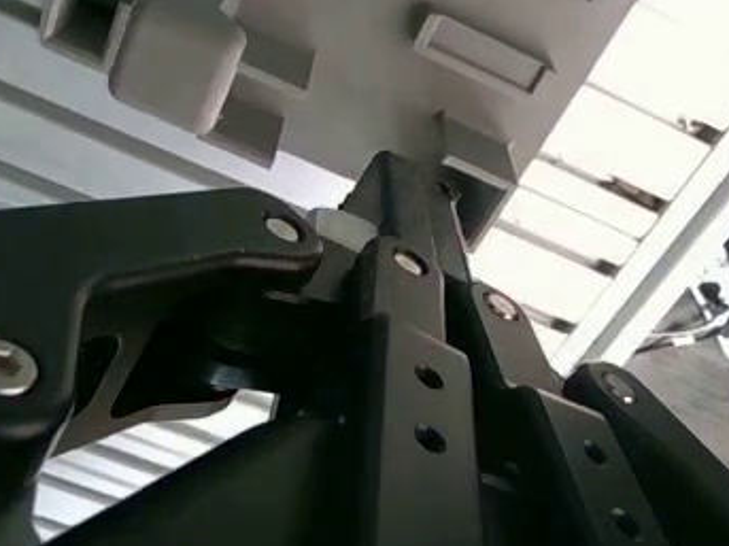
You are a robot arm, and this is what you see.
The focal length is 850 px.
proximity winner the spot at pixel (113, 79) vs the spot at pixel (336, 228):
the spot at pixel (336, 228)
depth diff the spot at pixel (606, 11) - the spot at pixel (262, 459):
25.4 centimeters
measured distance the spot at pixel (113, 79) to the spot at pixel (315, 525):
16.6 centimeters
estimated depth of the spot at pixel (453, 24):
33.3 centimeters
